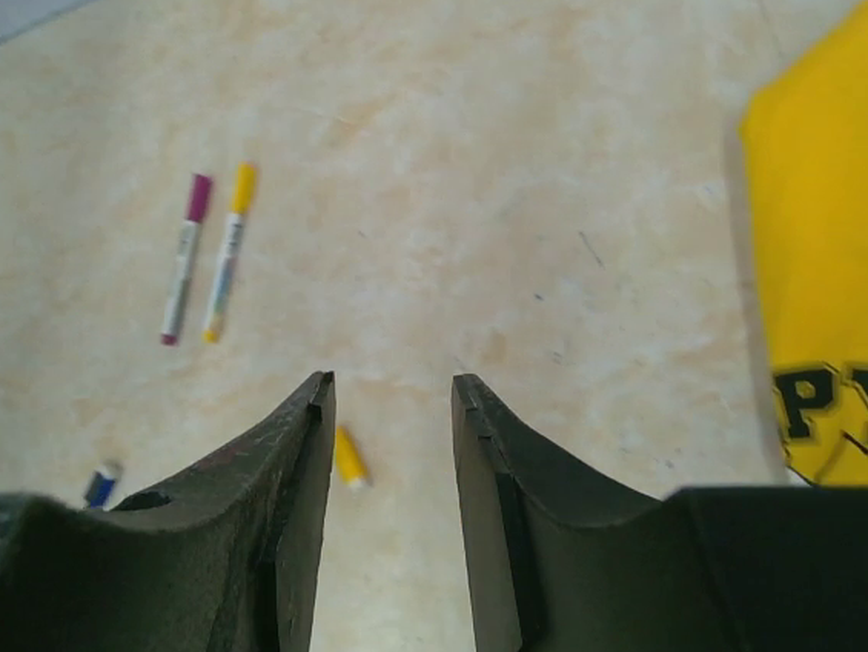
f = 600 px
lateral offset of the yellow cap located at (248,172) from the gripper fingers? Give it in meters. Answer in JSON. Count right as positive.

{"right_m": -0.121}

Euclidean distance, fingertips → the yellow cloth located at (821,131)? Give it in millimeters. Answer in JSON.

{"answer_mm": 226}

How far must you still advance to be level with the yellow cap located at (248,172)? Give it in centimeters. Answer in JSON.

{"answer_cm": 29.8}

